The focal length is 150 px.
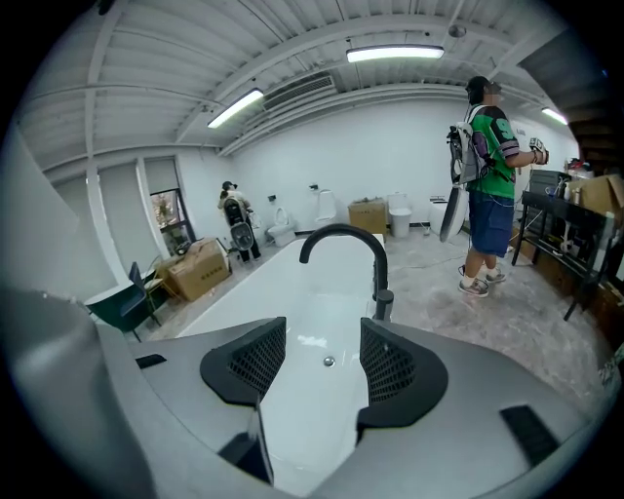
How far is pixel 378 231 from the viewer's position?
2.24 meters

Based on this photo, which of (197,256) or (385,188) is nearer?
(197,256)

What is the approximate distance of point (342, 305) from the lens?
3.522ft

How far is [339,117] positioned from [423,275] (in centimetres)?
312.3

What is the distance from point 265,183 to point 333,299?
340.0 cm

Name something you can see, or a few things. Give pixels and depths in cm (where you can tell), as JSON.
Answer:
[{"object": "short black stub", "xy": [382, 305], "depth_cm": 22.9}, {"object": "green shirt", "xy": [487, 176]}, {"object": "spout", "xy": [342, 229], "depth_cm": 29.9}]

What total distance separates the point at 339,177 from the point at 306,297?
8.318 feet

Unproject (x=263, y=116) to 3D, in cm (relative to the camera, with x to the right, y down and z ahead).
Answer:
(-115.1, -270.0, 231.1)

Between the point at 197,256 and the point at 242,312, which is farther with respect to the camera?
the point at 197,256

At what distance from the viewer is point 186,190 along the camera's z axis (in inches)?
96.40

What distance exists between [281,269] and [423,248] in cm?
196.2

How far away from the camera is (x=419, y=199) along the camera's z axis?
2.48m

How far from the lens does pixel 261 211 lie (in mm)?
3775

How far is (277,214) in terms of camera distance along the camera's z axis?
326.6 centimetres

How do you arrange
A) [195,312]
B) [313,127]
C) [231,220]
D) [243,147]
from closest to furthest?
[195,312], [231,220], [313,127], [243,147]

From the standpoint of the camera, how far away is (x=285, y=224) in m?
3.23

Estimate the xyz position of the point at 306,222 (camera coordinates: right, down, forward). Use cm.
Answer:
(-31.6, -60.6, 348.7)

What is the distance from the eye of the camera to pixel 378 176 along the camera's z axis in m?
2.59
